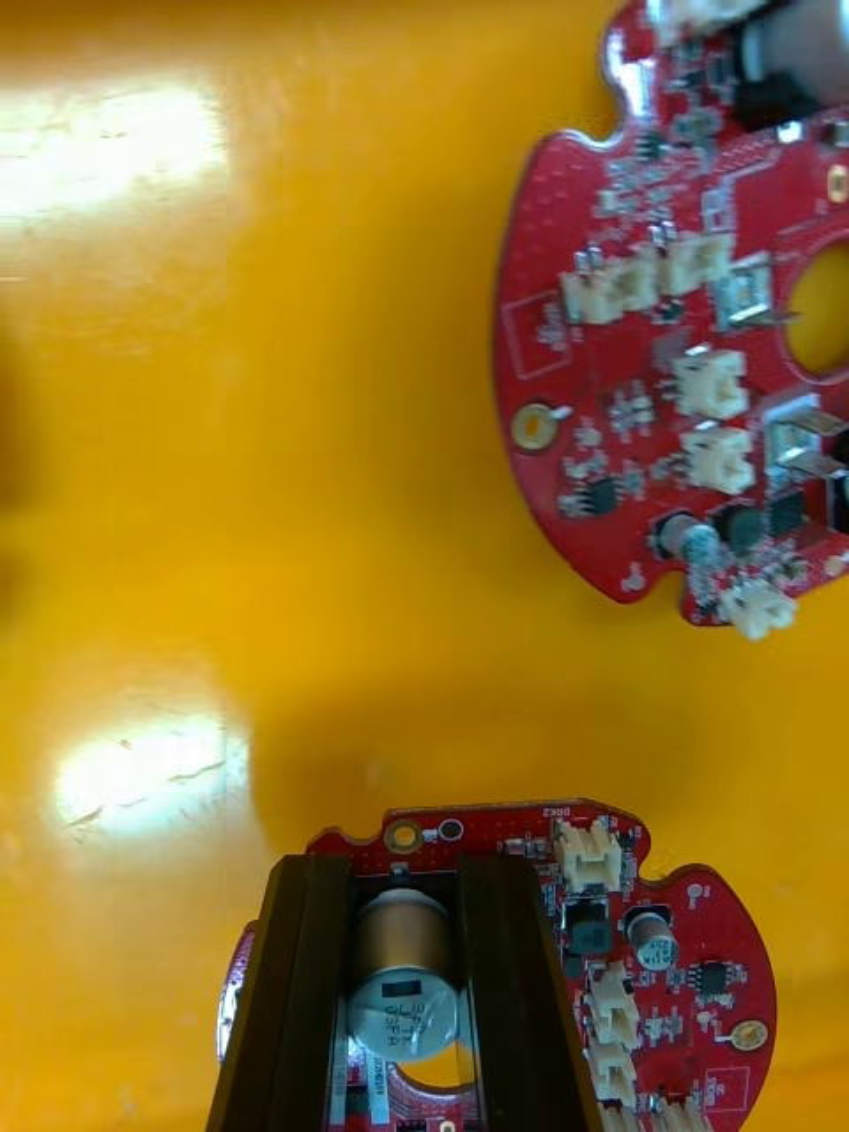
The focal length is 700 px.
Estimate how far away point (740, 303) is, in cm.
9.4
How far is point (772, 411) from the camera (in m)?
0.10
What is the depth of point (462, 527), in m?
0.11
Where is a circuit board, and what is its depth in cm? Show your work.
Pixel: (644, 315)
Endpoints: (671, 34), (671, 570)
Apparent size = 570 - 34 = 536 px
True size ≈ 6.9 cm
Depth = focal length · true size / apparent size = 700 · 6.9 / 536 = 9.0 cm
